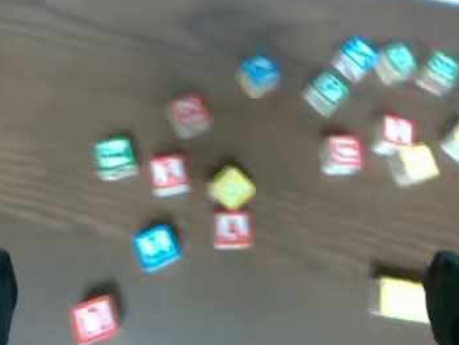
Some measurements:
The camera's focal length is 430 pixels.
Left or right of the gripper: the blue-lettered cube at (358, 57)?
Right.
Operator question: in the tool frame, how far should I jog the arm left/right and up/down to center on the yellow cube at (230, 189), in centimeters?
1.2 cm to the right and 15.4 cm down.
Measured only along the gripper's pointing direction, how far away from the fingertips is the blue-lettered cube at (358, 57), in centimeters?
About 37.3 cm.
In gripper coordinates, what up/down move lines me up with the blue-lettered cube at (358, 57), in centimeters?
6.4 cm down.
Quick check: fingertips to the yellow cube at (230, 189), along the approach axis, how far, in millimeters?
About 256 mm.
